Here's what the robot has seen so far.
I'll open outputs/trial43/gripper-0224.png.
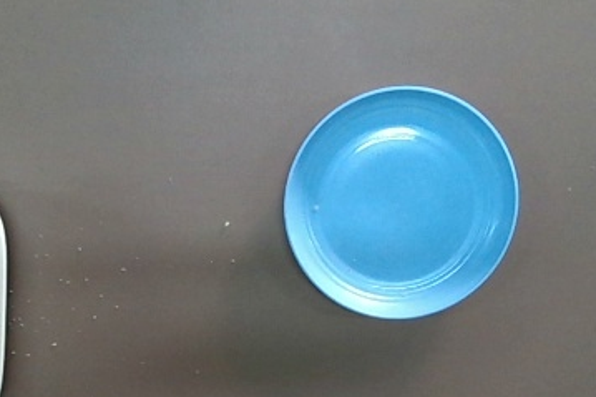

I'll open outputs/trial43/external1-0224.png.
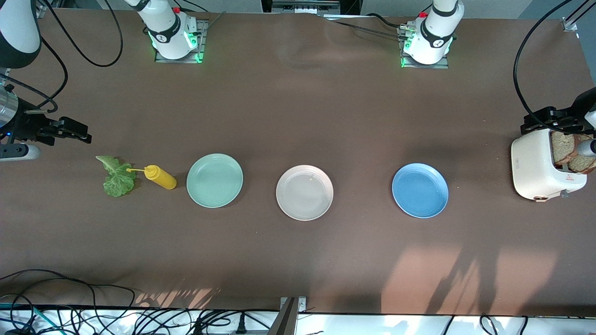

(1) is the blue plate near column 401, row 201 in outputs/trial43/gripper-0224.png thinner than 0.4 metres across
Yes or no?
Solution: Yes.
